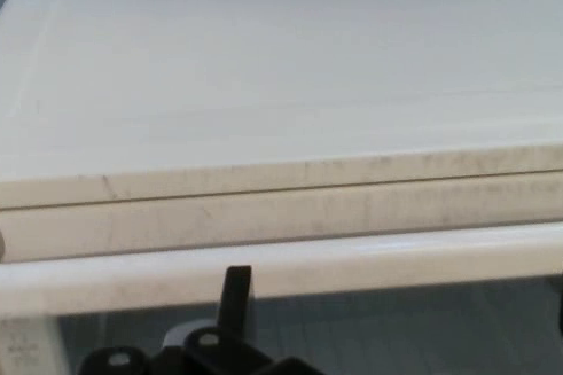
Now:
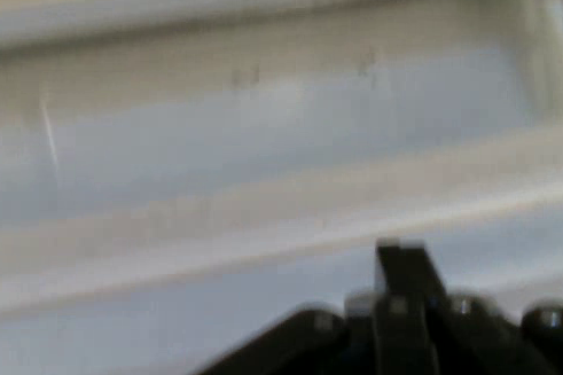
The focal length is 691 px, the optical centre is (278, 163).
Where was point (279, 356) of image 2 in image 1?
on the gripper
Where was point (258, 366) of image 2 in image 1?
on the gripper
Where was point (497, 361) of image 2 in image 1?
on the gripper
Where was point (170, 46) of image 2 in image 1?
out of view
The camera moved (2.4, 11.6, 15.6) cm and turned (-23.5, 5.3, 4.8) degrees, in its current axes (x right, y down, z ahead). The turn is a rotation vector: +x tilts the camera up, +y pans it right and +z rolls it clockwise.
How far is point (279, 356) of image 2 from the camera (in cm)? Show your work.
Match in image 1: it moves with the camera, so can't triangulate
Depth ≈ 11.9 cm
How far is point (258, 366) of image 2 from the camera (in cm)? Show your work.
Match in image 1: it moves with the camera, so can't triangulate
Depth ≈ 11.7 cm
